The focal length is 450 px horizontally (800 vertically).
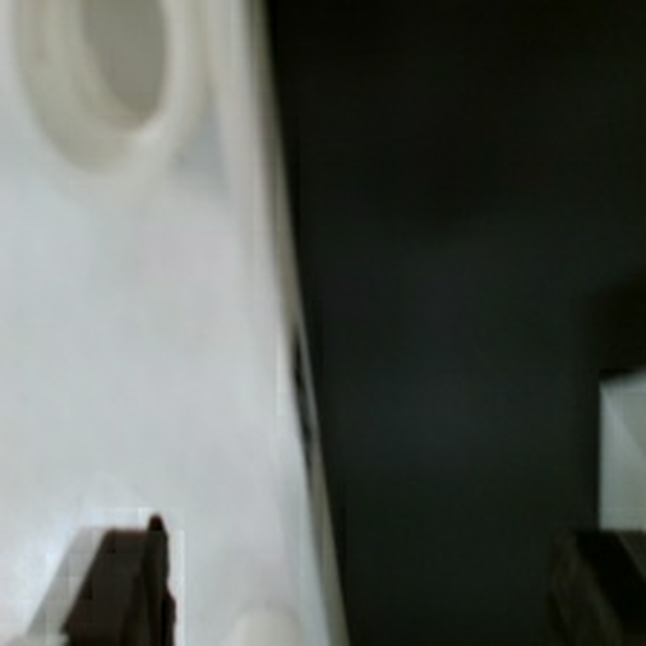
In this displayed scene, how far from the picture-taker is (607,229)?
119 mm

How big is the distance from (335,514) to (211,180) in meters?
0.066

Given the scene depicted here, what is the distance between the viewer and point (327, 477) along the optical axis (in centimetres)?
13.3

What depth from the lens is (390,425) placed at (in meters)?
0.130

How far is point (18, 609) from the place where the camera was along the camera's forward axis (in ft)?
0.457

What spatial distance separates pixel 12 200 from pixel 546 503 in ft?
0.498

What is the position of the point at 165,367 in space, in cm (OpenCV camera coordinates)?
(-4.3, 0.7, 12.1)

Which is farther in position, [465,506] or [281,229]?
[465,506]

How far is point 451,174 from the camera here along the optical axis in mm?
114

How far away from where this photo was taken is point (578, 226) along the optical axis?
0.118 m

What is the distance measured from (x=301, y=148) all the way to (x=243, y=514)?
0.207ft

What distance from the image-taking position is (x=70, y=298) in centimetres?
11.6

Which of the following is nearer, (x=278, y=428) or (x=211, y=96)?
(x=211, y=96)

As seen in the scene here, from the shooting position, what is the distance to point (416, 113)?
4.34 inches

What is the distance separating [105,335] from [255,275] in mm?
40

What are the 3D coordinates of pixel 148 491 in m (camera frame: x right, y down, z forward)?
(-0.051, 0.028, 0.131)

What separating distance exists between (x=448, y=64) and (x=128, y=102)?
0.075 meters

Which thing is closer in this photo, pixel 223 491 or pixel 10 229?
pixel 10 229

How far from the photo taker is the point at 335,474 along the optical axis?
133 millimetres

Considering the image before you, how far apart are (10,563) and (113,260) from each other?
67mm

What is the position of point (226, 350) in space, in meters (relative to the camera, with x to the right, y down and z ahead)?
(-0.027, 0.005, 0.121)
